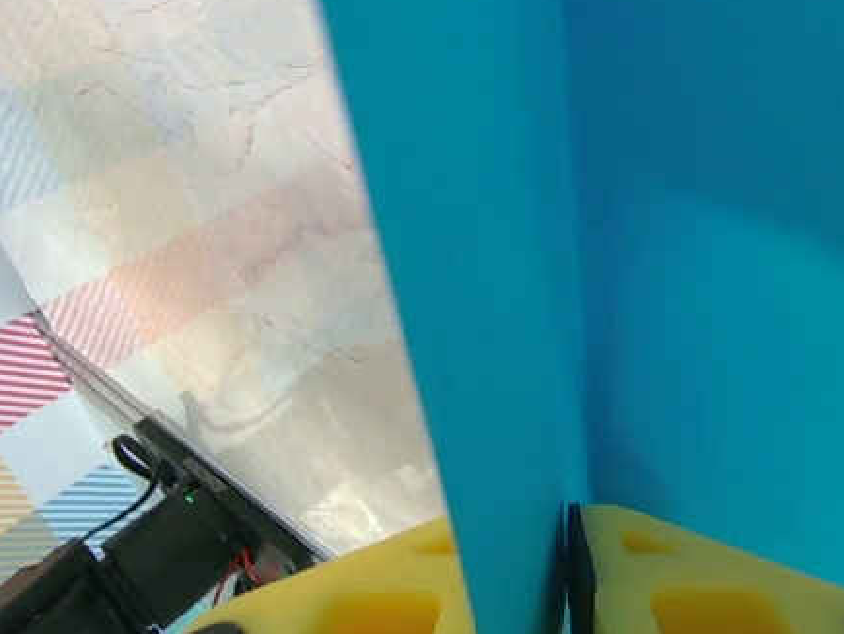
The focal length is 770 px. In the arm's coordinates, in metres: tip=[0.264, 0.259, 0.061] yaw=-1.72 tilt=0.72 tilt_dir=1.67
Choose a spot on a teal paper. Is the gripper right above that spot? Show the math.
Teal paper: pixel (759, 94)
Going straight down, the gripper lands at: (722, 350)
Offset right in the image: about -0.003 m
Offset up in the image: about 0.041 m
Image right, in the arm's axes = (cos(yaw), sin(yaw)) = (cos(-1.72), sin(-1.72)) = (-0.149, -0.989)
Image up, in the arm's axes = (-sin(yaw), cos(yaw)) = (0.989, -0.149)
Move = offset right * image right + offset up * image up = -0.003 * (-0.149, -0.989) + 0.041 * (0.989, -0.149) = (0.041, -0.003) m
Target = tip + move = (0.264, 0.259) + (0.041, -0.003) = (0.305, 0.256) m
Distance to move = sqrt(0.041^2 + (-0.003)^2) = 0.041 m
Lined up (within 0.02 m)? 0.041 >= 0.02, so no
